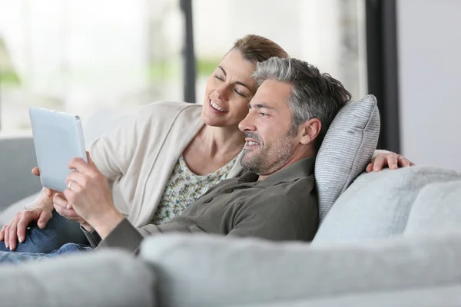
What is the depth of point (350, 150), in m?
2.329
